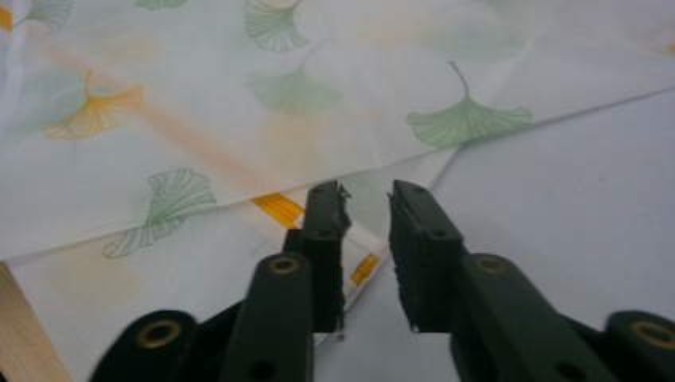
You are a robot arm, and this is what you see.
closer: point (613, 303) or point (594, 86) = point (613, 303)
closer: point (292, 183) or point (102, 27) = point (292, 183)
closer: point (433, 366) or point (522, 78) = point (433, 366)
